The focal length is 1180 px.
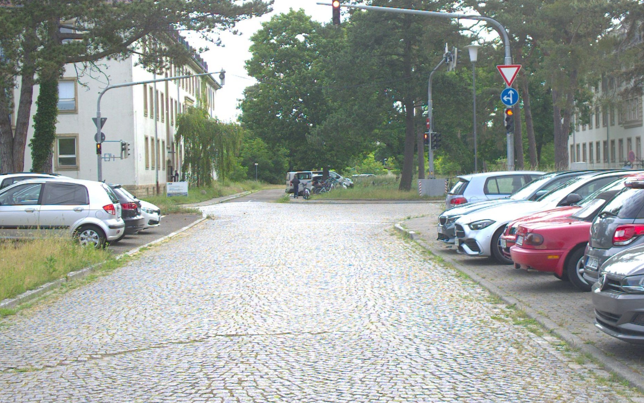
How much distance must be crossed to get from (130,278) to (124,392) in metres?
9.67

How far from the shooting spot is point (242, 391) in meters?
8.02

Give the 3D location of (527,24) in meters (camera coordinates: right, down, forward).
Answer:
(10.01, -8.54, 57.25)

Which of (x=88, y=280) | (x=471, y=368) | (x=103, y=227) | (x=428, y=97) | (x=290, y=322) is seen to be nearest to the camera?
(x=471, y=368)

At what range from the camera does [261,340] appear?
34.9ft

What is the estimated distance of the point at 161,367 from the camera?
9.23 m

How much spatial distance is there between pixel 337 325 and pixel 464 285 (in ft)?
16.2

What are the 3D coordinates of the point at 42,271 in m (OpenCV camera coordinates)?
(-4.18, 1.04, 17.60)

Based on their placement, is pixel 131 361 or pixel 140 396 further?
pixel 131 361

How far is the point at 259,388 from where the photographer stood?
8.15m

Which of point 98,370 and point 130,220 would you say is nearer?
point 98,370

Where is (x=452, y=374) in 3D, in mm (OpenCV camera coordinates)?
(977, 1286, 8812)

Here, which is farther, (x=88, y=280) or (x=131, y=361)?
(x=88, y=280)

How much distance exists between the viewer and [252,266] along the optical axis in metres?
19.0

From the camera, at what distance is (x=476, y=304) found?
13.8 m

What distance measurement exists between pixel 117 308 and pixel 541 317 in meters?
4.85

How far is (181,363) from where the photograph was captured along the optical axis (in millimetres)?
9344

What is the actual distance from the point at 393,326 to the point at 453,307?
1.78 m

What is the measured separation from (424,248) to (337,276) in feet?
24.0

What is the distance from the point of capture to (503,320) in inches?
491

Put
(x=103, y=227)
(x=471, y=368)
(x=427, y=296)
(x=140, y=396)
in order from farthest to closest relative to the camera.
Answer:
(x=103, y=227), (x=427, y=296), (x=471, y=368), (x=140, y=396)

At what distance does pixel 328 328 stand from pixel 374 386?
10.8 feet

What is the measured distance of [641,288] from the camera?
9.32 m
